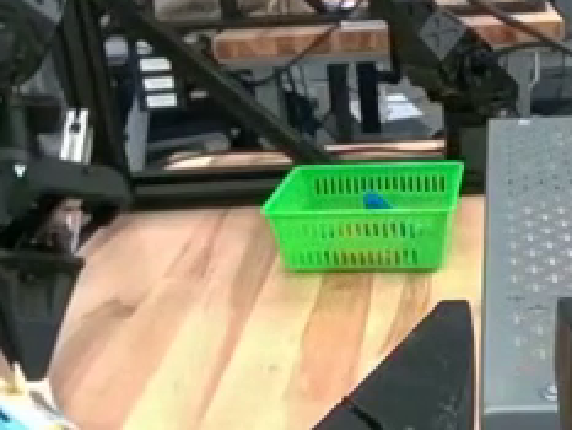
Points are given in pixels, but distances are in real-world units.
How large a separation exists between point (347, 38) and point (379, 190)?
1059 millimetres

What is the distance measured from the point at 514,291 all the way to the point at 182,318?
0.35 m

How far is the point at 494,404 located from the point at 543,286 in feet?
0.26

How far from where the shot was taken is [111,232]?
30.92 inches

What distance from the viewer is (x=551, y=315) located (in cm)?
27.5

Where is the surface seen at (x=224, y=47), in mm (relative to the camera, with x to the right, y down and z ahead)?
(-125, -363, 1808)

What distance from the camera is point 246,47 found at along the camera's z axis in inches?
70.03

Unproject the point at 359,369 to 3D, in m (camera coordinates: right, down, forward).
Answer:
(0.047, 0.098, 0.508)

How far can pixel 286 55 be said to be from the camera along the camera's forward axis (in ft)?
5.74

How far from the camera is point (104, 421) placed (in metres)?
0.50

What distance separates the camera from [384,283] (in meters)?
0.61

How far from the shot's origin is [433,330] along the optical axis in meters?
0.09

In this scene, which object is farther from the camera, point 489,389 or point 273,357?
point 273,357

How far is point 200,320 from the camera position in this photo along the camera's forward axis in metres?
0.60

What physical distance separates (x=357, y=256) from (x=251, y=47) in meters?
1.22

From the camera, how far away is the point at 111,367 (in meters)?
0.56

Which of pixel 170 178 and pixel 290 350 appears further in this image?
pixel 170 178

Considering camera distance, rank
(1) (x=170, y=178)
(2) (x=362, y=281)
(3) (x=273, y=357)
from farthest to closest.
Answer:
(1) (x=170, y=178), (2) (x=362, y=281), (3) (x=273, y=357)

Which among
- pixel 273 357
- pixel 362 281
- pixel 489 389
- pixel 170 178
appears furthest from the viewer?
pixel 170 178

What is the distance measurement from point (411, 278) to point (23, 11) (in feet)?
1.05

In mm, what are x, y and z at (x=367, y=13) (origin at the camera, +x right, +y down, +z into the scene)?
(181, -443, 1768)

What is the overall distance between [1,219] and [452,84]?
38.7cm
